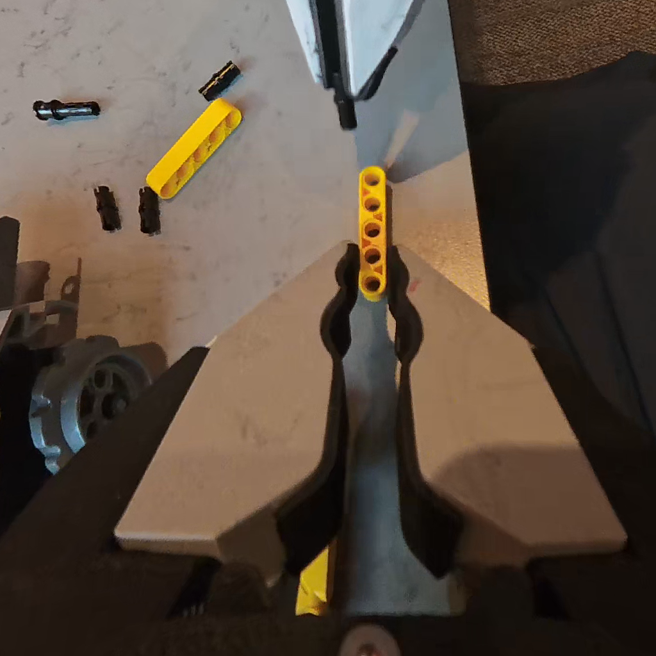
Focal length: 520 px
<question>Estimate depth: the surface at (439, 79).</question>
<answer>15.7 cm</answer>
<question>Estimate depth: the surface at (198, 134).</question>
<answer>17.5 cm</answer>
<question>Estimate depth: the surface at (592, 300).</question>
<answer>23.1 cm</answer>
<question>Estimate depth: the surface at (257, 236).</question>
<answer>16.9 cm</answer>
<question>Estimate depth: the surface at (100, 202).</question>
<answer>18.7 cm</answer>
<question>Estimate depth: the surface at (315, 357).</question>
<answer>9.4 cm</answer>
